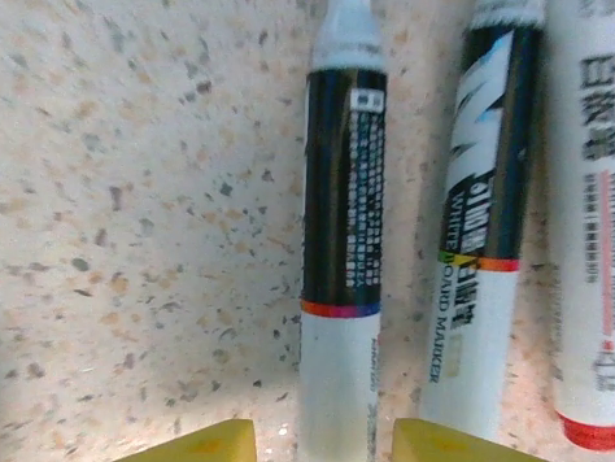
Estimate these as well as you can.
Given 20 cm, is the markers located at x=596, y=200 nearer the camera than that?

Yes

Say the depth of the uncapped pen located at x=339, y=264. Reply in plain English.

The camera is separated from the uncapped pen located at x=339, y=264 by 9.1 cm.

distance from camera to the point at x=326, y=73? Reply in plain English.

The depth at the point at x=326, y=73 is 9.0 cm.

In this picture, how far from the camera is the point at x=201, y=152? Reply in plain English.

The point at x=201, y=152 appears at a camera distance of 10.3 cm.

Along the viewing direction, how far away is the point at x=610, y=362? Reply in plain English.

Looking through the camera, the point at x=610, y=362 is about 9.7 cm away.

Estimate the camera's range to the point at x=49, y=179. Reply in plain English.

In camera coordinates, the point at x=49, y=179 has a depth of 10.1 cm.

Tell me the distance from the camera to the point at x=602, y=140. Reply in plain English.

In this image, the depth of the point at x=602, y=140 is roughly 9.4 cm.

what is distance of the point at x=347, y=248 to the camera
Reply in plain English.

By my estimate, the point at x=347, y=248 is 9.1 cm from the camera.

